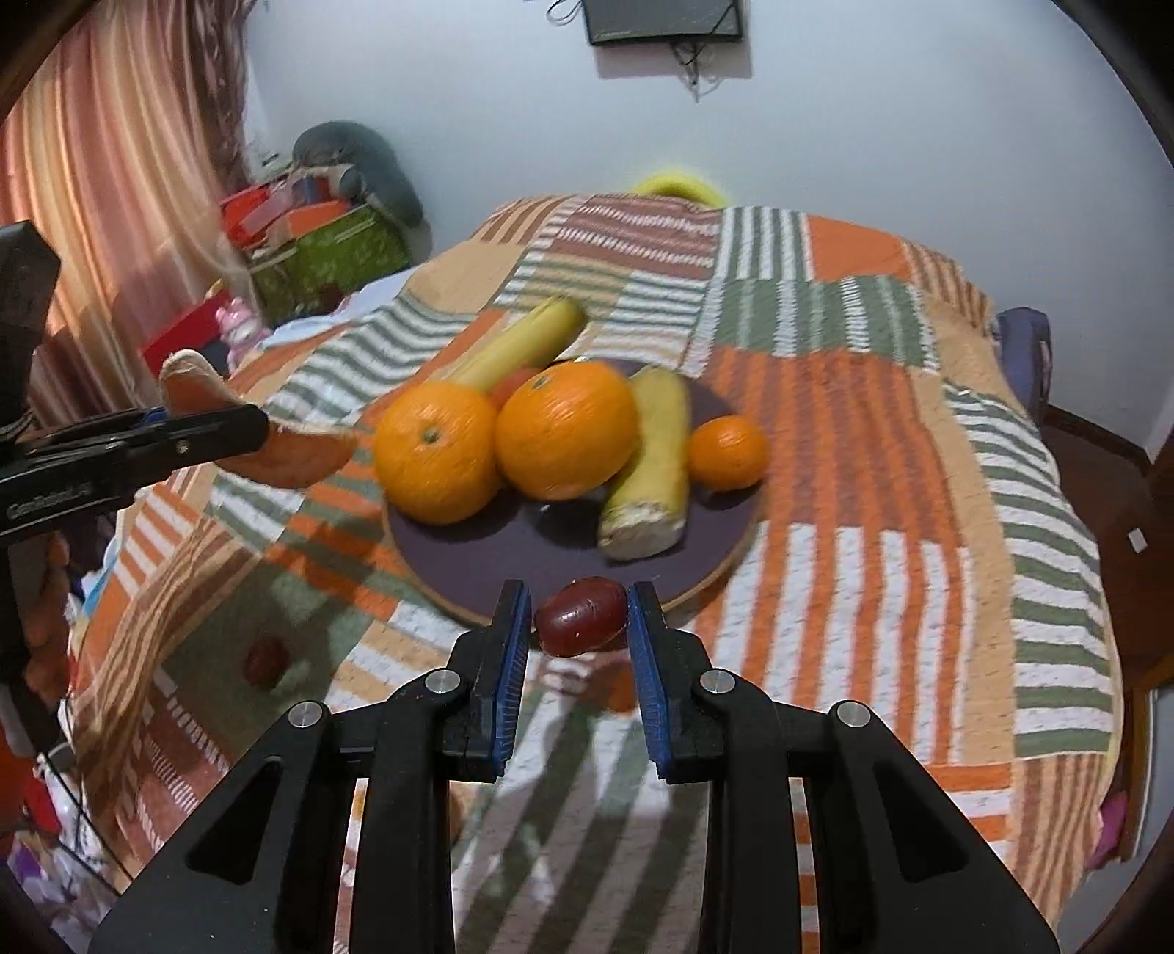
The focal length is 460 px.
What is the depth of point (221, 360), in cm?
77.1
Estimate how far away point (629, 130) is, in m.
0.95
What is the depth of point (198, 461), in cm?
12.0
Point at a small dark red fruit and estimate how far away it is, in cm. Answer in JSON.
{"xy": [585, 614], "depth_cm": 11.9}
